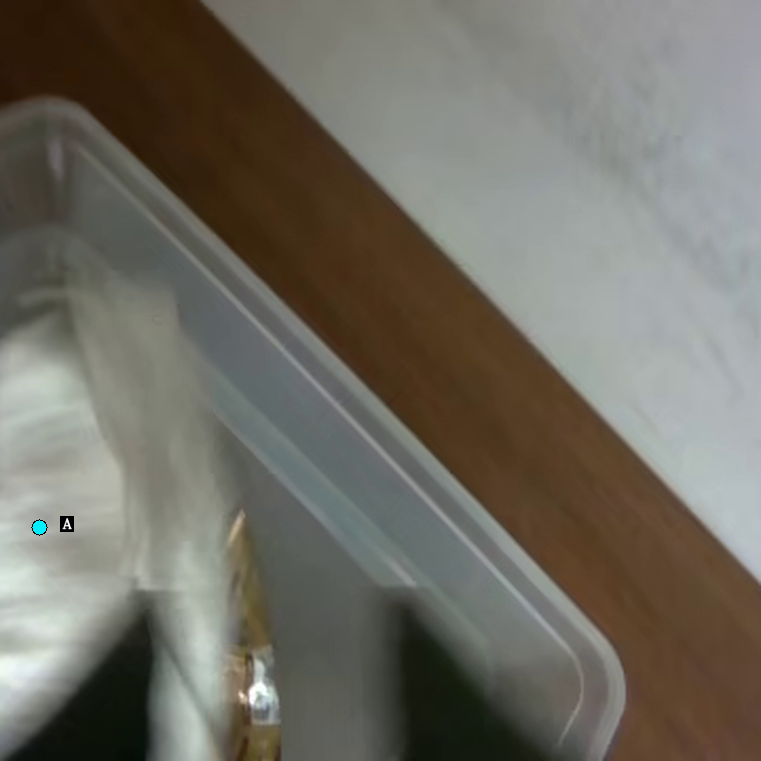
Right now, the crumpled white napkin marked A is 21.8 centimeters from the gripper tips.
